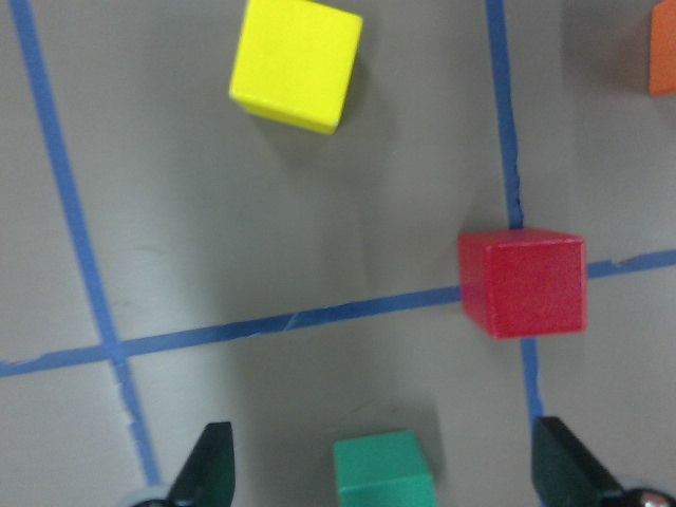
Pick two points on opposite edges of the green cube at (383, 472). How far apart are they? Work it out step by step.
True size ≈ 5.0 cm
Endpoints: (336, 477), (428, 468)
Size in pixels = sqrt((428 - 336)^2 + (477 - 468)^2) = 92 px
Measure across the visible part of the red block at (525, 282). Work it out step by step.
True size ≈ 6.4 cm
Endpoints: (460, 286), (585, 280)
Size in pixels = sqrt((585 - 460)^2 + (286 - 280)^2) = 125 px
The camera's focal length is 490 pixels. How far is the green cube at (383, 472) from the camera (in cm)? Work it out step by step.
Distance from the camera = focal length * true size / size in pixels = 490 * 5.0 / 92 = 26.6 cm
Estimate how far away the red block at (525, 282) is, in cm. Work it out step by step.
Distance from the camera = focal length * true size / size in pixels = 490 * 6.4 / 125 = 25.1 cm
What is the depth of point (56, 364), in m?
0.279
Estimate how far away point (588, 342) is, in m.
0.296
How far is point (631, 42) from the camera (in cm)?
26.8
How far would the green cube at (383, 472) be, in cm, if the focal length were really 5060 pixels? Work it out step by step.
Distance from the camera = focal length * true size / size in pixels = 5060 * 5.0 / 92 = 275.0 cm
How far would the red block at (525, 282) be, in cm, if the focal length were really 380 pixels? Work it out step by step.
Distance from the camera = focal length * true size / size in pixels = 380 * 6.4 / 125 = 19.5 cm
